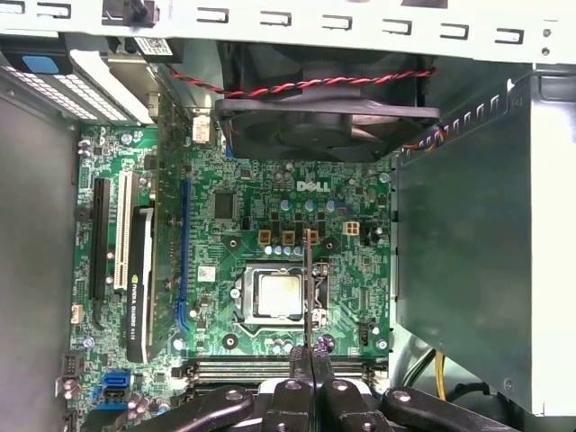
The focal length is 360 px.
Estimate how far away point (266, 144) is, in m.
0.21
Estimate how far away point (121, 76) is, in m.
0.19
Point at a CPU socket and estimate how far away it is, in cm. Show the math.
Pixel: (271, 287)
Edge pixels: (269, 262), (269, 325)
Apparent size = 325 - 262 = 63 px
Physical size ≈ 4.8 cm
Depth = focal length × physical size / apparent size = 360 × 4.8 / 63 = 27.4 cm
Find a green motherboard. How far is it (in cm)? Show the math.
Pixel: (225, 220)
Edge pixels: (74, 260), (388, 288)
Apparent size = √((388 - 74)² + (288 - 260)²) = 315 px
Physical size ≈ 24.2 cm
Depth = focal length × physical size / apparent size = 360 × 24.2 / 315 = 27.7 cm
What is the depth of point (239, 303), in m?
0.27
